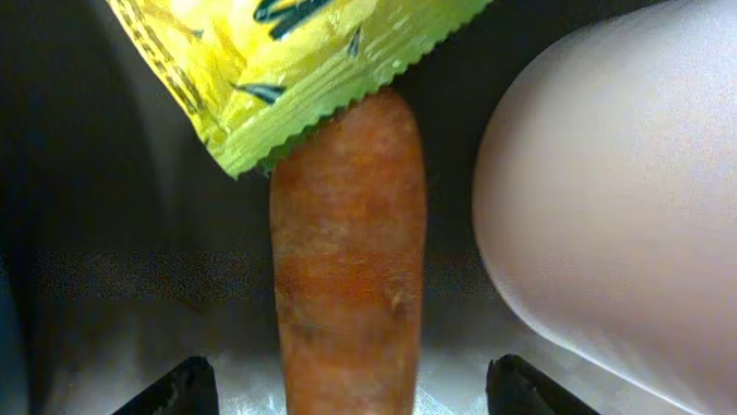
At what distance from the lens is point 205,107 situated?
81 mm

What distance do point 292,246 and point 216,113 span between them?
0.026m

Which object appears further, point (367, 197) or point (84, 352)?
point (84, 352)

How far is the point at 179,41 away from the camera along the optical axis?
8.2 centimetres

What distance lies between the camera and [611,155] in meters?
0.067

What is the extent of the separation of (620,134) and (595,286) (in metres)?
0.022

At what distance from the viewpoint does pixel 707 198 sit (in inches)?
2.01

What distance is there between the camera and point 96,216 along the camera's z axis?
0.102 m

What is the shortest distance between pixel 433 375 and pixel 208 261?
56 mm

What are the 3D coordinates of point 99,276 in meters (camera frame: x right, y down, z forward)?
(-0.059, 0.015, 0.103)

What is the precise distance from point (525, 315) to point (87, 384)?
0.320 ft

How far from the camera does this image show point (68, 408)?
10.5 cm

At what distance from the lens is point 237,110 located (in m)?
0.082

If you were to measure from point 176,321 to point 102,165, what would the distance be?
0.037 m

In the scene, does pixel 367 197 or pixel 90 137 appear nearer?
pixel 367 197

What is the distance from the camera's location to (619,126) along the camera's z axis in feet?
0.222

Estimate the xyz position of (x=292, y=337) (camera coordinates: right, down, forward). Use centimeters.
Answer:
(-1.4, 2.3, 8.6)

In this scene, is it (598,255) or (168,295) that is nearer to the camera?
(598,255)

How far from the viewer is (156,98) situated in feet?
0.329

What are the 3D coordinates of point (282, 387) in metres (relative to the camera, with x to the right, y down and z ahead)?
(-0.020, 0.041, 0.108)

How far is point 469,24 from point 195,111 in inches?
2.38

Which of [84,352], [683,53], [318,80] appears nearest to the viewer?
[683,53]

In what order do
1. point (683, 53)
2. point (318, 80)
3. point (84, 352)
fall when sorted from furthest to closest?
point (84, 352), point (318, 80), point (683, 53)
